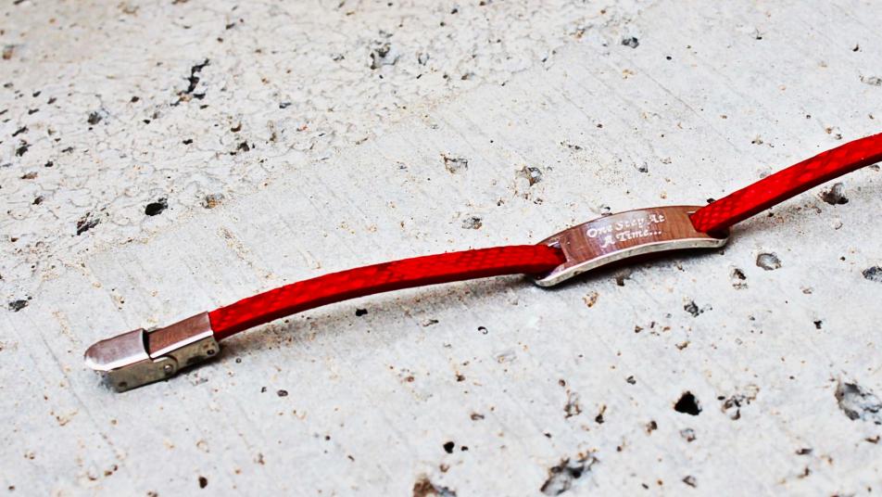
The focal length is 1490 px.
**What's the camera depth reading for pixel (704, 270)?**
28.7 cm

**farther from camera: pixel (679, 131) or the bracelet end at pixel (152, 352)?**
pixel (679, 131)

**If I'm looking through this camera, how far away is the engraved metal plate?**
28.3 cm

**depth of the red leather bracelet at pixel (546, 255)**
28.1 cm

